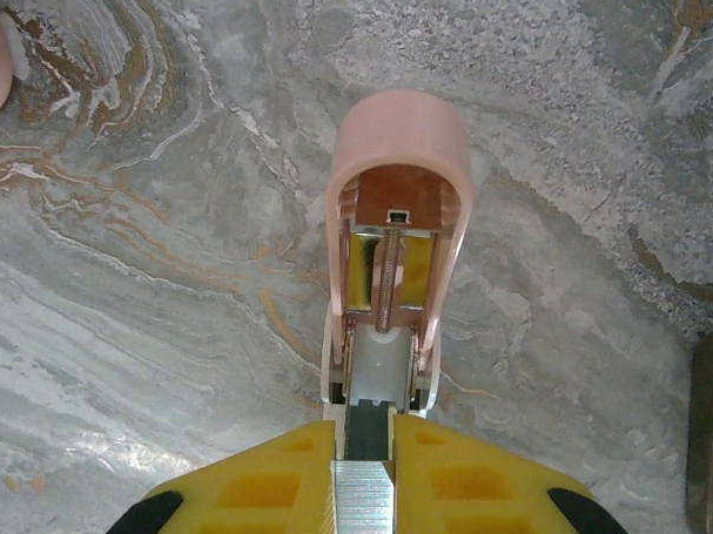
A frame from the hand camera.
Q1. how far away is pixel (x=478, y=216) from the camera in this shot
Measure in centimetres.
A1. Maybe 12.8 cm.

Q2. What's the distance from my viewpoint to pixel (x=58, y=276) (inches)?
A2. Approximately 5.2 in.

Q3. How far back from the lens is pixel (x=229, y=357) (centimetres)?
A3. I'd say 13.1 cm.

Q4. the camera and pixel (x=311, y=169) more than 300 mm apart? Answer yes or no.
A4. no

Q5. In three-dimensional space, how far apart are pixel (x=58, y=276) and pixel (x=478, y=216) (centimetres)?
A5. Somewhere around 12.2 cm.

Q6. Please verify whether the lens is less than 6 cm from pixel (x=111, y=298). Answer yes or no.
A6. no

